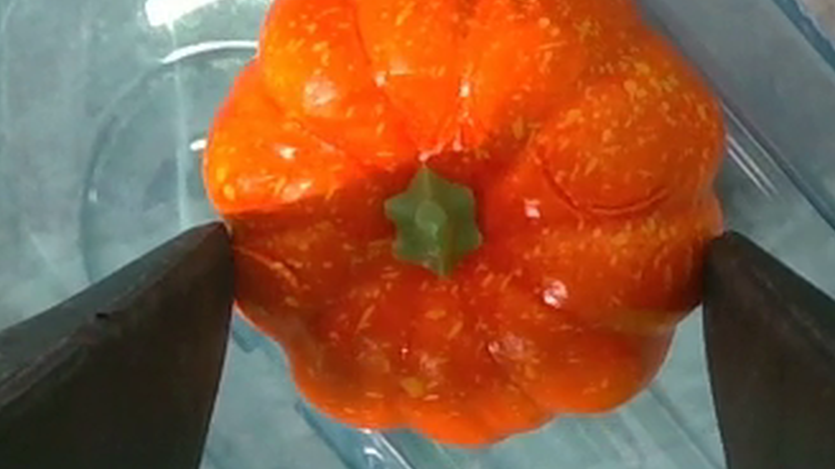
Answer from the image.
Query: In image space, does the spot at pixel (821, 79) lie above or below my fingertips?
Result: Above.
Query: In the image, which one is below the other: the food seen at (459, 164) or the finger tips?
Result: The finger tips.
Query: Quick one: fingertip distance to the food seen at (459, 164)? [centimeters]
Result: 2.1 centimetres.
